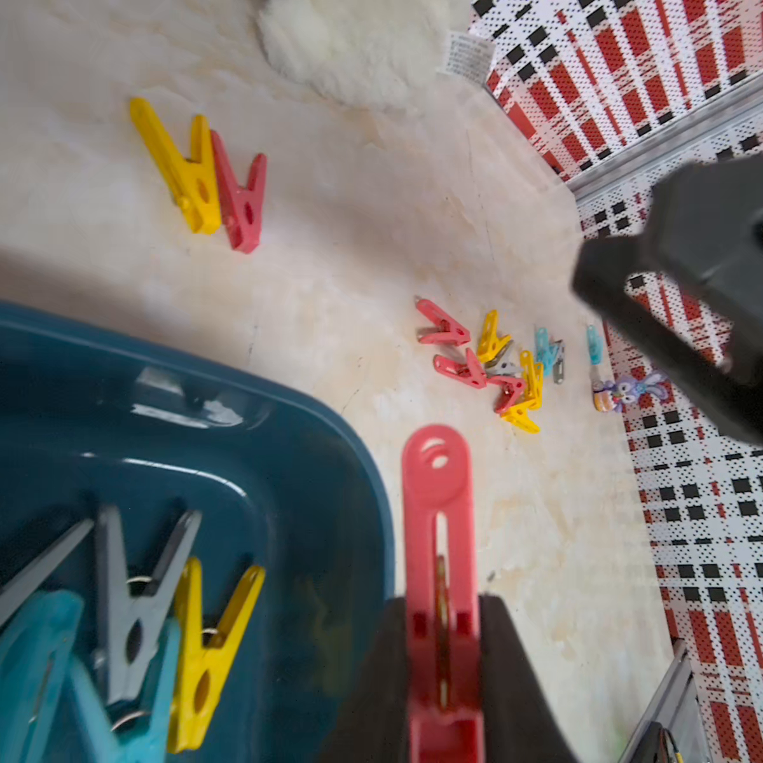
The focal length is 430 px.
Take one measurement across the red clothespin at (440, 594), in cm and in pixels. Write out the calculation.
Real size ≈ 1.4 cm
Endpoints: (406, 596), (477, 593)
Apparent size = sqrt((477 - 406)^2 + (596 - 593)^2) = 71 px
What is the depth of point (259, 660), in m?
0.170
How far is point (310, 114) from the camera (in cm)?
27.8
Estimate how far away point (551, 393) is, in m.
0.482
